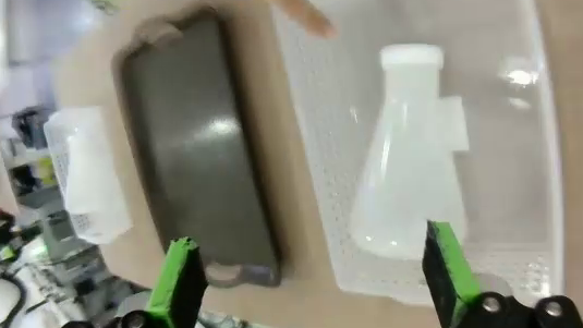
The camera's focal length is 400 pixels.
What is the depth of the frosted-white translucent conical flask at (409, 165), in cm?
32.7
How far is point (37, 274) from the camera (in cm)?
263.3
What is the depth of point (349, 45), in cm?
38.4
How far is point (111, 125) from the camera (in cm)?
73.0
